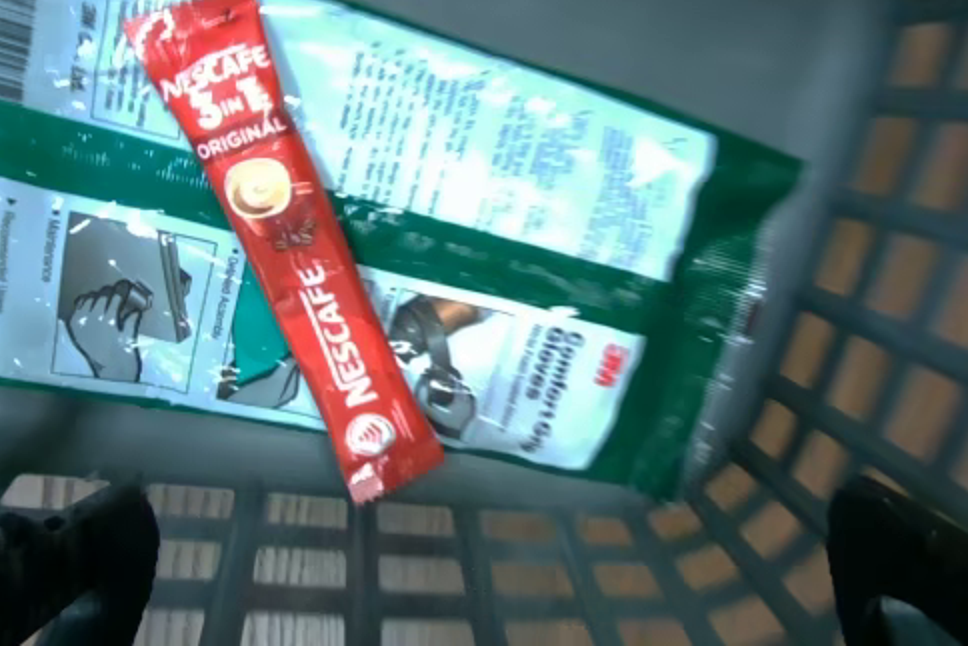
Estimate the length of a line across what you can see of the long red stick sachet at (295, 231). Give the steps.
Actual size ≈ 15.3 cm
Opposite edges: (183, 2), (415, 476)
Size in the image = √((415 - 183)² + (476 - 2)²) = 528 px
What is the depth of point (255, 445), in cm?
21.3
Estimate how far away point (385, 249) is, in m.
0.199
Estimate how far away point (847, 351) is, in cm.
20.8
